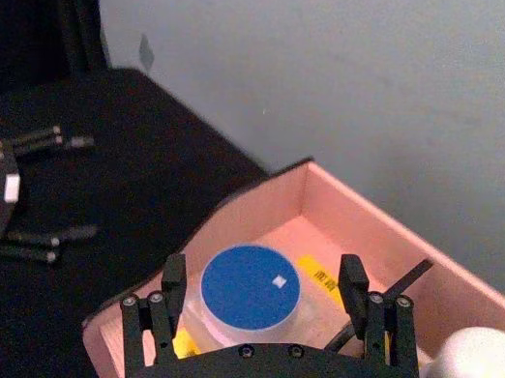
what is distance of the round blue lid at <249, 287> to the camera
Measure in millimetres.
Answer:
Around 202 millimetres.
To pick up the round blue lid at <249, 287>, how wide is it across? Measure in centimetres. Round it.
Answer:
Looks like 5 centimetres.
